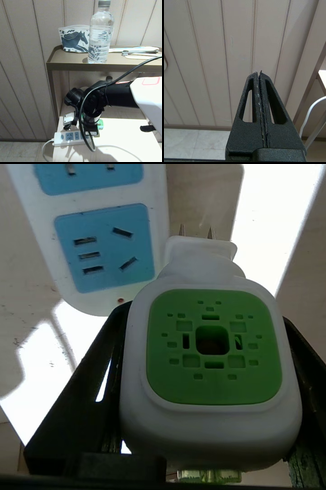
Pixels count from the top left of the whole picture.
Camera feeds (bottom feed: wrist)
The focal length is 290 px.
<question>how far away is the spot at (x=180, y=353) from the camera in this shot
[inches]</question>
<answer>roughly 3.0 inches</answer>
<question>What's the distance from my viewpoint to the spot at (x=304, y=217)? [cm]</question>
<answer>roughly 16.1 centimetres</answer>
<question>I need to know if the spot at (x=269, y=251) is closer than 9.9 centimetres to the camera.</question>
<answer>no</answer>
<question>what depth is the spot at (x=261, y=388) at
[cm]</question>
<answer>roughly 7.3 centimetres</answer>
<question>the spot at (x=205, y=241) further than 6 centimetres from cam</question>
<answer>yes</answer>
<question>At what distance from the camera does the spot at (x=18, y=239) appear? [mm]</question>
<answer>roughly 145 millimetres</answer>
